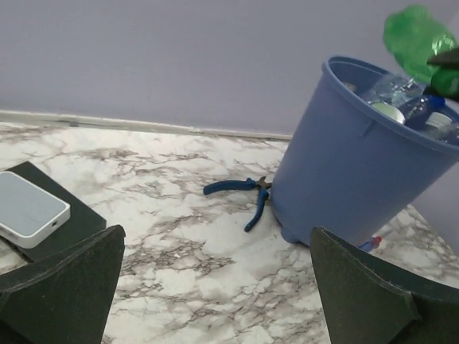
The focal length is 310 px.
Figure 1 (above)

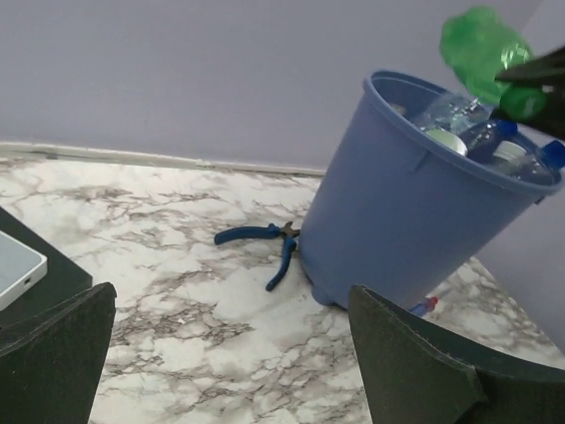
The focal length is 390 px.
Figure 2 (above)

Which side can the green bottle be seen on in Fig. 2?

Right.

